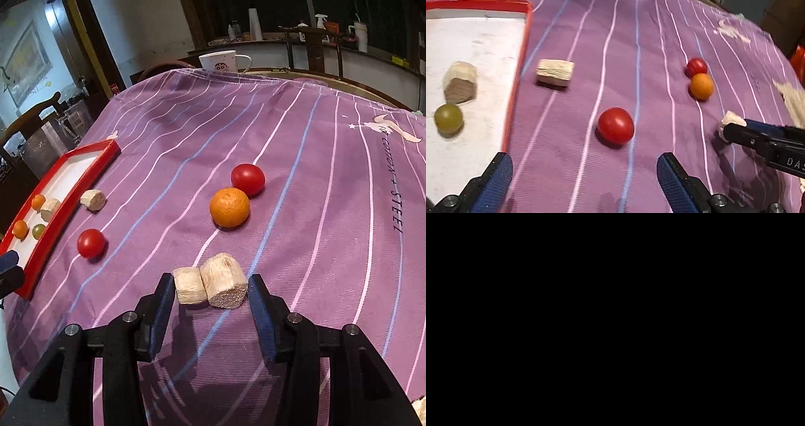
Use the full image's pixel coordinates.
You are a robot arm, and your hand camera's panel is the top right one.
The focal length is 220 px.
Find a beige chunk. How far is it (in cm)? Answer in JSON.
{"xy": [460, 81], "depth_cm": 17.6}
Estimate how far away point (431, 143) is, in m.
0.157
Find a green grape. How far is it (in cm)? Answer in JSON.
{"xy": [449, 119], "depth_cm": 15.8}
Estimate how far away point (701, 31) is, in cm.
41.5
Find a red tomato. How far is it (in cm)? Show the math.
Location: (615, 125)
Endpoints: (597, 122), (634, 132)
Size in the image = √((634 - 597)² + (132 - 122)²) = 38 px
Actual size ≈ 3.3 cm
Depth = focal length · actual size / size in the image = 220 · 3.3 / 38 = 19.1 cm
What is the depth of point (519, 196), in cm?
14.9
